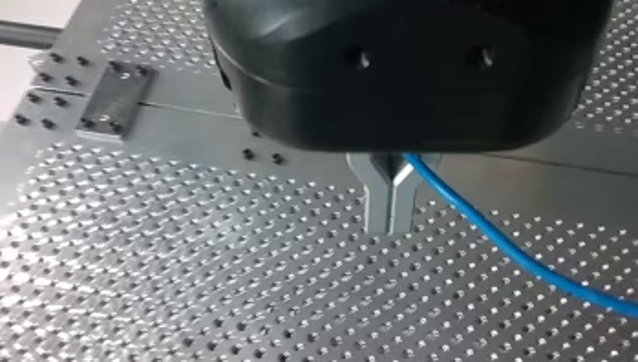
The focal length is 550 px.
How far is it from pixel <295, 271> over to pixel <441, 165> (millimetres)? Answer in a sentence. In the real scene, pixel <295, 271> and pixel <441, 165> are separated by 186 mm, point to point.
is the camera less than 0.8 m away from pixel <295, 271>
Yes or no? yes
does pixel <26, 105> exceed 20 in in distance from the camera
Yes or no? yes
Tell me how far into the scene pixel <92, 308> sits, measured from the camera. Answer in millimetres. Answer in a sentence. In this image, the depth of pixel <92, 308> is roughly 484 mm.
